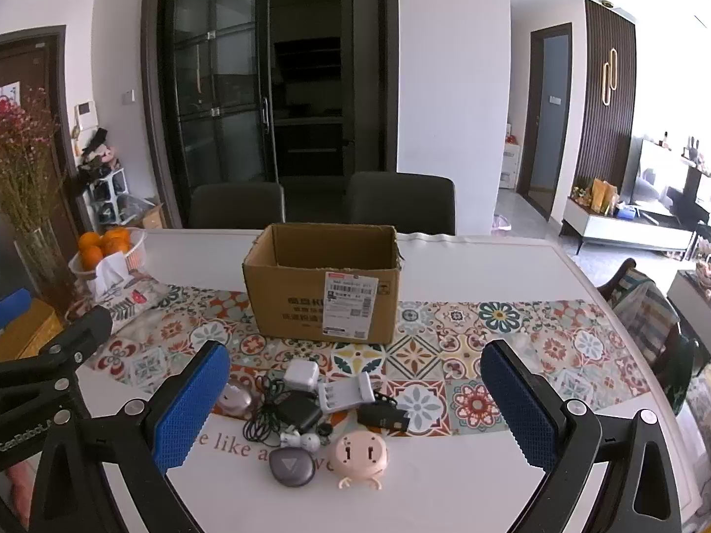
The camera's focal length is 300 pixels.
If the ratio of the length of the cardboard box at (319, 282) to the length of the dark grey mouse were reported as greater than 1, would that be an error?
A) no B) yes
A)
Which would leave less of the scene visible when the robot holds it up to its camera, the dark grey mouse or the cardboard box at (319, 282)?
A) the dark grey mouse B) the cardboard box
B)
